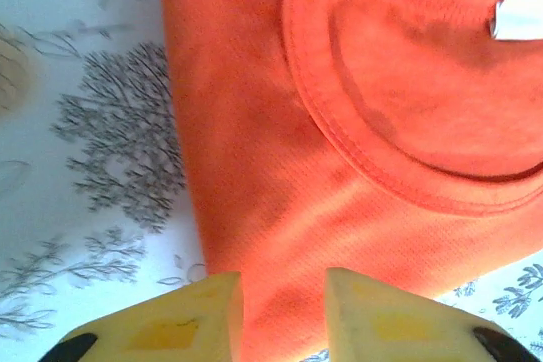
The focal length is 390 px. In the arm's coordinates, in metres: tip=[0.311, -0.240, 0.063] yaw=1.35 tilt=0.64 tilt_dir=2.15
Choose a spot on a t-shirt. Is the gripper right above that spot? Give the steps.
T-shirt: pixel (365, 135)
Where the gripper would land: (248, 264)
Gap right in the image ~ 0.038 m
Gap up in the image ~ 0.037 m
Image right, in the arm's axes = (cos(yaw), sin(yaw)) = (cos(1.35), sin(1.35)) = (0.219, 0.976)
Image up, in the arm's axes = (-sin(yaw), cos(yaw)) = (-0.976, 0.219)
Move = gap right * image right + gap up * image up = 0.038 * (0.219, 0.976) + 0.037 * (-0.976, 0.219) = (-0.028, 0.045) m
Target = tip + move = (0.311, -0.240) + (-0.028, 0.045) = (0.283, -0.195) m
Distance to move = sqrt((-0.028)**2 + 0.045**2) = 0.053 m
Lined up (within 0.02 m)? 0.053 >= 0.02, so no
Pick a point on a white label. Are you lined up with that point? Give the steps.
White label: pixel (527, 13)
Where the gripper would land: (248, 264)
Gap right in the image ~ 0.099 m
Gap up in the image ~ 0.081 m
Image right, in the arm's axes = (cos(yaw), sin(yaw)) = (cos(1.35), sin(1.35)) = (0.219, 0.976)
Image up, in the arm's axes = (-sin(yaw), cos(yaw)) = (-0.976, 0.219)
Move = gap right * image right + gap up * image up = 0.099 * (0.219, 0.976) + 0.081 * (-0.976, 0.219) = (-0.057, 0.114) m
Target = tip + move = (0.311, -0.240) + (-0.057, 0.114) = (0.254, -0.126) m
Distance to move = sqrt((-0.057)**2 + 0.114**2) = 0.127 m
Lined up (within 0.02 m)? 0.127 >= 0.02, so no
